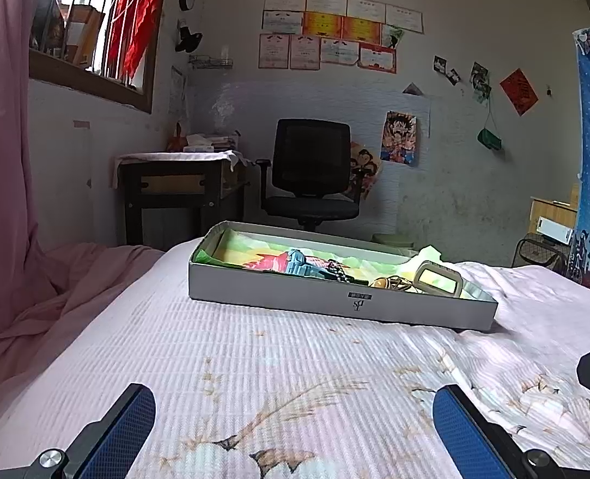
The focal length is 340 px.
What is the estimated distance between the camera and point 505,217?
239.2 cm

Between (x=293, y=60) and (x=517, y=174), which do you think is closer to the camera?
(x=293, y=60)

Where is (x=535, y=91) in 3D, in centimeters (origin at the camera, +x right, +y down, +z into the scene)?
(205.7, -139.2, 216.5)

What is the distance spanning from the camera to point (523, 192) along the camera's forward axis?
234.6 centimetres

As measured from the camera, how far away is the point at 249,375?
0.196 meters

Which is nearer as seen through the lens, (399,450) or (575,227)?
(399,450)

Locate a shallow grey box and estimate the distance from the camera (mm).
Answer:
(344, 296), 317 mm

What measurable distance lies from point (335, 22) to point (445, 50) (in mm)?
848

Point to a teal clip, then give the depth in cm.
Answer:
(300, 261), 33.9 cm

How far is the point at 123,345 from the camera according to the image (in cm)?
22.5

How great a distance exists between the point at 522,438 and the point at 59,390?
0.306 m

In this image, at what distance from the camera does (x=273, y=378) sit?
0.194 metres

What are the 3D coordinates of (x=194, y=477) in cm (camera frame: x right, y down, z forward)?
(-4.5, 10.3, 11.6)

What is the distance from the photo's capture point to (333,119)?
7.204 feet

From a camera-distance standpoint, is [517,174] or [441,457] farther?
[517,174]

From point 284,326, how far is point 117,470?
0.693 feet

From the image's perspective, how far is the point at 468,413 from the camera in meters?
0.080

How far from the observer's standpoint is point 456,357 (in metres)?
0.271

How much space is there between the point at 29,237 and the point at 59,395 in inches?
19.79
